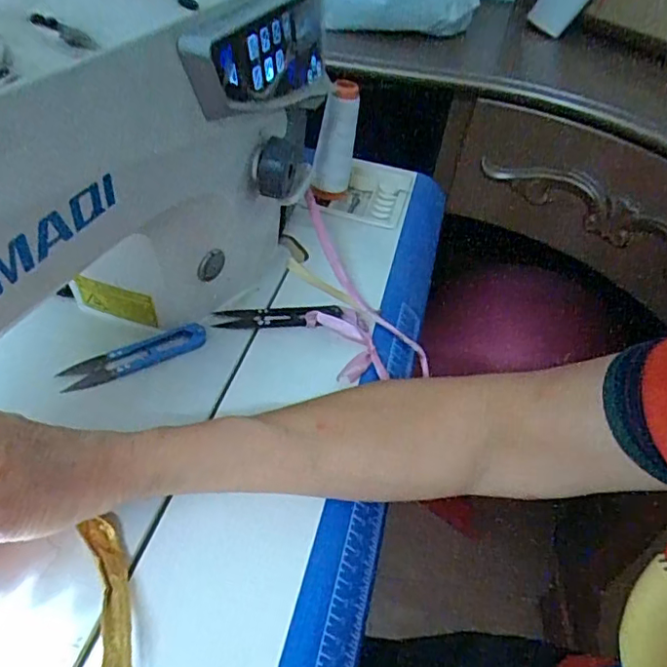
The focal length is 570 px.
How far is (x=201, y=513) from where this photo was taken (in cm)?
32.1

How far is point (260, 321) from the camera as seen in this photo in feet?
1.46

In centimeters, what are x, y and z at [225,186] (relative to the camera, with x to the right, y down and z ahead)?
(-7.1, -9.7, 37.4)

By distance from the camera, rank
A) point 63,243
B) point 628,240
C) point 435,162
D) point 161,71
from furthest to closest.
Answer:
point 435,162, point 628,240, point 161,71, point 63,243

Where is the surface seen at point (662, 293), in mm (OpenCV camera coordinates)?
(439, -54, 756)

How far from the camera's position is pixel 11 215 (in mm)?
206

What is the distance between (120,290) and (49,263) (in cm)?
16.5

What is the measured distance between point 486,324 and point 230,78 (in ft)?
2.29

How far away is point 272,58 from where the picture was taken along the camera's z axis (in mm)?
376

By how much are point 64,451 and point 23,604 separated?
0.271 feet

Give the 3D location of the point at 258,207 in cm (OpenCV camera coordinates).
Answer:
(-5.6, -9.5, 42.7)

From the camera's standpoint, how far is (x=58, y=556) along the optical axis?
29.4 cm

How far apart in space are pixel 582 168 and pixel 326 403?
0.59 metres

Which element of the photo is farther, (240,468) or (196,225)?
(196,225)

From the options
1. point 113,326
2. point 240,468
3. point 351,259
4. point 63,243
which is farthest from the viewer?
point 351,259

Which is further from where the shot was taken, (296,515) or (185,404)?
(185,404)

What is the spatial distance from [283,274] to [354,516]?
22.7cm

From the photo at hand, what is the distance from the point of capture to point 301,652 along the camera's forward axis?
0.28m

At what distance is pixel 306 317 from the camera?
0.45 meters

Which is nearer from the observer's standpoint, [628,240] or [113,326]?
[113,326]

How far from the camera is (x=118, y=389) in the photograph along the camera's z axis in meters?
0.38

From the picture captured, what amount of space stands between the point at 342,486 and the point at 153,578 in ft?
0.36

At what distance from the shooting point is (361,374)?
419 mm
